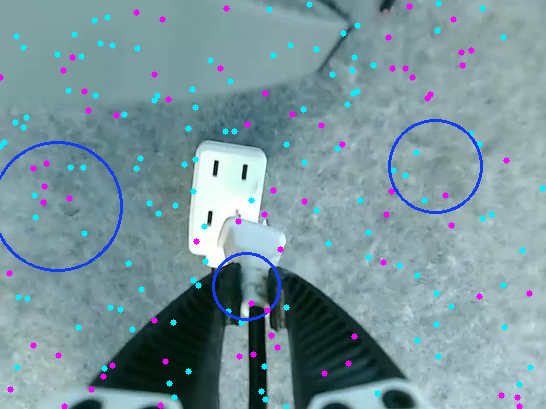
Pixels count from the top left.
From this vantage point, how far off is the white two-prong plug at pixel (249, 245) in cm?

Looks like 14.1 cm.

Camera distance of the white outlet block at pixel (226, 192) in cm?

Looks like 16.6 cm.

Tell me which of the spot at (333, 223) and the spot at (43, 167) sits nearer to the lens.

That would be the spot at (43, 167).

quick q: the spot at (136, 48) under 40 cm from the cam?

Yes

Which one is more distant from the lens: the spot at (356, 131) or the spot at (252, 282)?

That would be the spot at (356, 131).

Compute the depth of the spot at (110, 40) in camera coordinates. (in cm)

It's about 15.9 cm away.

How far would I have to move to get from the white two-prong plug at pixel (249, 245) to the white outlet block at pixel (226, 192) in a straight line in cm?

About 3.5 cm.

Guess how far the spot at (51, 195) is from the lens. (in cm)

It's about 16.3 cm away.

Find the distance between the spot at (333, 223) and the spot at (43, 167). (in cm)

I'd say 13.0 cm.

